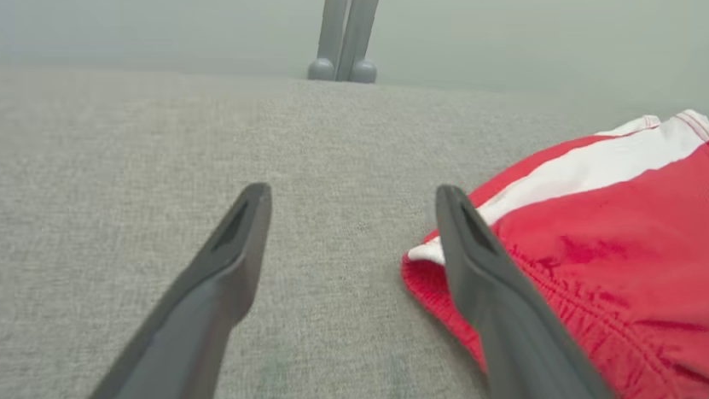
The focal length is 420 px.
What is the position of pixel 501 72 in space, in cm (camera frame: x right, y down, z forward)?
(26.1, -22.7, 73.1)

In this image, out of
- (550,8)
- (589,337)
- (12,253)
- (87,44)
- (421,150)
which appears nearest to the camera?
(589,337)

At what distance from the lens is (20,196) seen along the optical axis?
0.631 ft

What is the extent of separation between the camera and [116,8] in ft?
1.692

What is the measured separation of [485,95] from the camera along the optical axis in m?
0.374

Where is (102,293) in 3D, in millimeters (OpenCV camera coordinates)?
(-104, 39, 168)

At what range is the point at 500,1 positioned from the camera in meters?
0.627

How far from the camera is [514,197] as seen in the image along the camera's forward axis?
0.724 feet

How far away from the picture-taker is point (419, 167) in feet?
0.869

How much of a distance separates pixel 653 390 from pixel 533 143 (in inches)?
8.21

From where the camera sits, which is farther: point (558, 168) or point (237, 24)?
point (237, 24)

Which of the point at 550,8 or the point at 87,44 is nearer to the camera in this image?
the point at 87,44

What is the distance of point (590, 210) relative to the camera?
0.679 ft

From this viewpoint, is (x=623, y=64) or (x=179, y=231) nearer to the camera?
(x=179, y=231)

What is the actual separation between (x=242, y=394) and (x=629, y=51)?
2.907ft

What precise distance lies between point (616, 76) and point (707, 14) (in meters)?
0.179

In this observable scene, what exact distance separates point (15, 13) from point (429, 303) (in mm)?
629

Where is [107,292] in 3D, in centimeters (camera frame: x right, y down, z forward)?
(-10.2, 3.8, 16.9)

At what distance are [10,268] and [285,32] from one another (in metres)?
0.509

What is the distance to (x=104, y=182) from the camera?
0.683 ft

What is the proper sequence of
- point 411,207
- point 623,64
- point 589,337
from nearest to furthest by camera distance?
point 589,337
point 411,207
point 623,64

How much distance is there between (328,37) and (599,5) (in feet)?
1.496

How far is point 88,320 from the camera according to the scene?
0.160m
